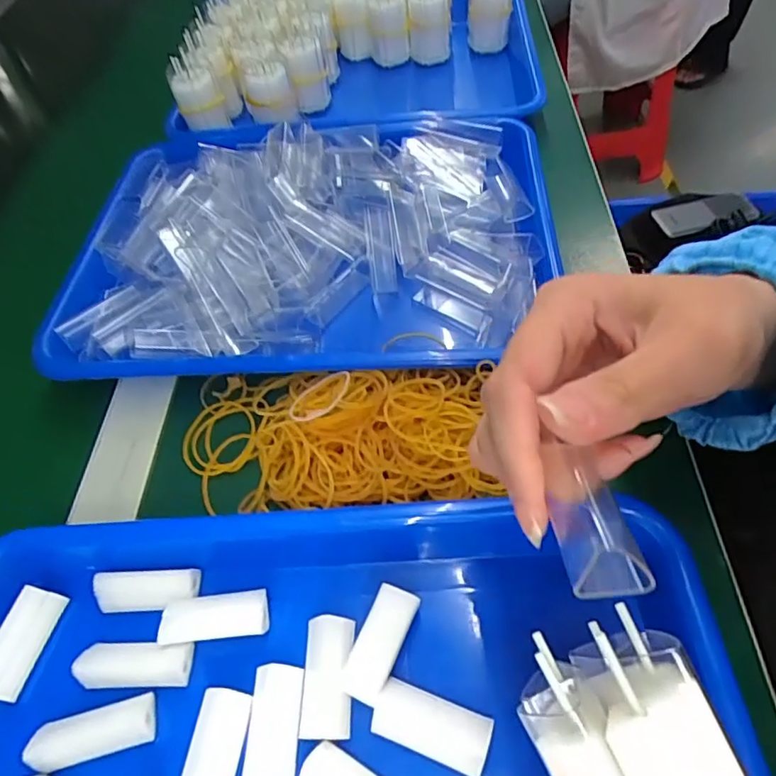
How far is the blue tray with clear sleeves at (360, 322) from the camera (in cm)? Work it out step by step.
Edge pixels: (59, 292), (562, 269)
Actual size ≈ 35.3 cm
Size in pixels = √((562 - 59)² + (292 - 269)²) = 504 px
Focal length ≈ 550 px
Distance = focal length · actual size / size in pixels = 550 · 35.3 / 504 = 38.5 cm
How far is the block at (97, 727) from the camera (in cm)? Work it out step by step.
Edge pixels: (22, 756), (156, 716)
Actual size ≈ 5.7 cm
Size in pixels = √((156 - 22)² + (756 - 716)²) = 140 px
Distance = focal length · actual size / size in pixels = 550 · 5.7 / 140 = 22.4 cm
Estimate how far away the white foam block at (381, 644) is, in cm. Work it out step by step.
Edge pixels: (401, 589), (354, 699)
Actual size ≈ 5.1 cm
Size in pixels = √((401 - 354)² + (699 - 589)²) = 120 px
Distance = focal length · actual size / size in pixels = 550 · 5.1 / 120 = 23.4 cm
